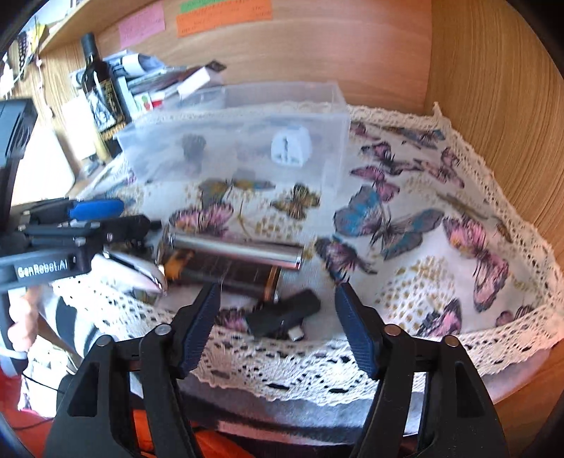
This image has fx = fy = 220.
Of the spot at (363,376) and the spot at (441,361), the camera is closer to the spot at (441,361).
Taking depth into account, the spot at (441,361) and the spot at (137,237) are 210 millimeters apart.
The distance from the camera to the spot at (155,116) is 245 millimeters.
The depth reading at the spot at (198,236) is 152 millimeters.
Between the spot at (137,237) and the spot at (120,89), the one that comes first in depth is the spot at (137,237).
